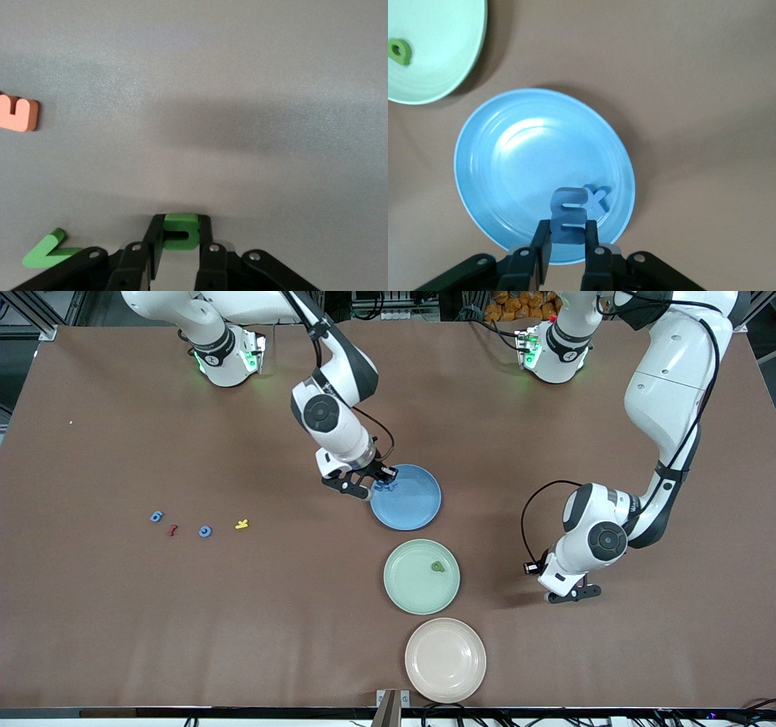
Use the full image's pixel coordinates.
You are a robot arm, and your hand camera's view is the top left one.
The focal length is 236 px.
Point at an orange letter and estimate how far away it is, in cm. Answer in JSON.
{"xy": [17, 112], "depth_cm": 14.0}
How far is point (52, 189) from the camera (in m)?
0.156
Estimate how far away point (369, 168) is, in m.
0.151
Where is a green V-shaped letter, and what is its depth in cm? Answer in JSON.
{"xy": [48, 251], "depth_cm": 15.6}
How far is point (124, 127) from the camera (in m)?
0.148
